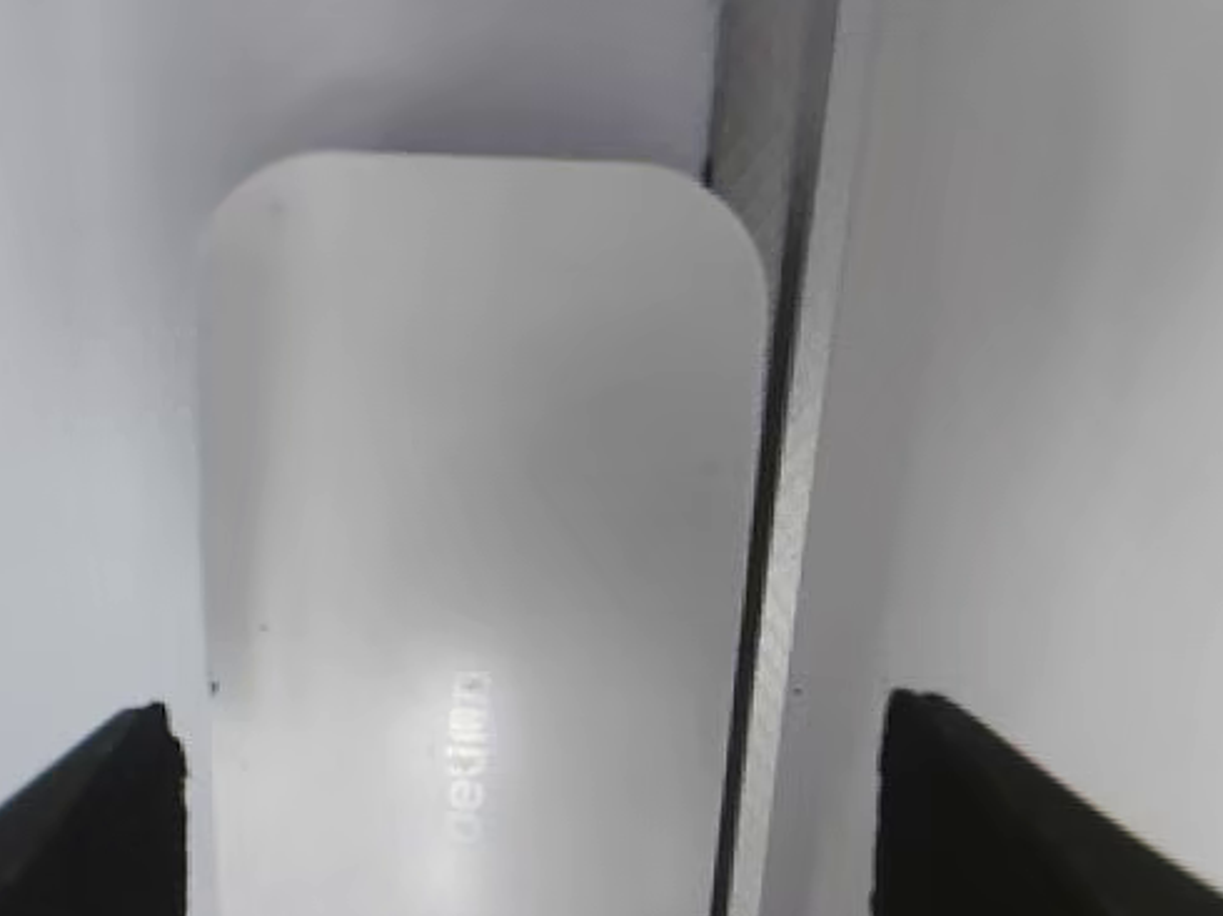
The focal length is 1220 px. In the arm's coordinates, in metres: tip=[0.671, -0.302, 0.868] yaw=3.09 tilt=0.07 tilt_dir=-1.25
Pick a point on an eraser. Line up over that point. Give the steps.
Eraser: at (482, 645)
Spot straight below the gripper: (526, 660)
Gap right in the picture ≈ -0.005 m
Gap up in the picture ≈ 0.003 m
Picture right, in the arm's axes = (cos(yaw), sin(yaw)) = (cos(3.09), sin(3.09)) = (-0.999, 0.052)
Picture up, in the arm's axes = (-sin(yaw), cos(yaw)) = (-0.052, -0.999)
Move = gap right * picture right + gap up * picture up = -0.005 * (-0.999, 0.052) + 0.003 * (-0.052, -0.999) = (0.005, -0.003) m
Target = tip + move = (0.671, -0.302) + (0.005, -0.003) = (0.676, -0.305) m
Length of the move = sqrt(0.005^2 + (-0.003)^2) = 0.006 m
Lined up before the move (within 0.02 m)? 0.006 < 0.02, so yes
